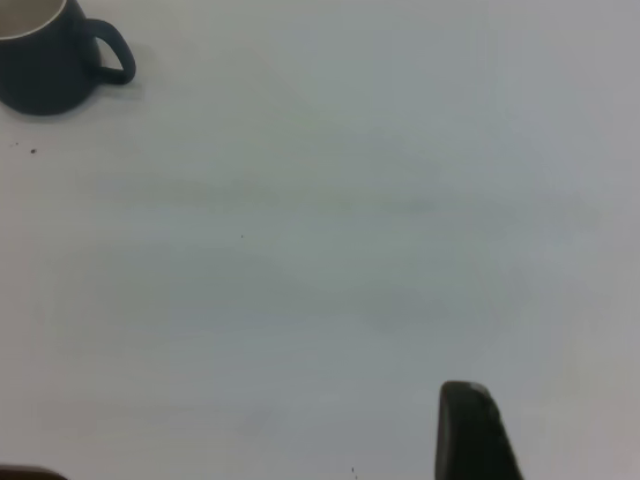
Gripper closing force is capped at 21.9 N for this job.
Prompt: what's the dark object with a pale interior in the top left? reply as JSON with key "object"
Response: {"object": "mug"}

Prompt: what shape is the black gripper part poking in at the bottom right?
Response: tapered, with a rounded tip

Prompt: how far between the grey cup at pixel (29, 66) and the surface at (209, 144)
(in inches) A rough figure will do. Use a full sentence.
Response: The real-world distance between the grey cup at pixel (29, 66) and the surface at (209, 144) is approximately 6 inches.

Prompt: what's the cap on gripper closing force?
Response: The gripper closing force is capped at 21.9 N.

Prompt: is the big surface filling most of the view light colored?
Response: Yes, it's light.

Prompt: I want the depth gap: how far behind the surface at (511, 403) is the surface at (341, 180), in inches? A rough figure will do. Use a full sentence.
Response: Behind the surface at (511, 403), at a greater camera distance, sits the surface at (341, 180), by 3 inches.

